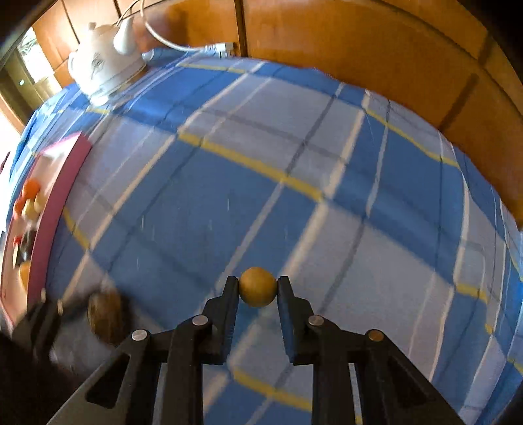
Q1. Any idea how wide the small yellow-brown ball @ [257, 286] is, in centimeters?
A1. 2.2 cm

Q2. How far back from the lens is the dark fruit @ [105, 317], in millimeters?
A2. 110 mm

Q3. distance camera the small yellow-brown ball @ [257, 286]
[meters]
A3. 0.109 m

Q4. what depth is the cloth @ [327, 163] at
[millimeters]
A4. 173 mm

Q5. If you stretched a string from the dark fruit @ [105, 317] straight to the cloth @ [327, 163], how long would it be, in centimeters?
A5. 23.2 cm

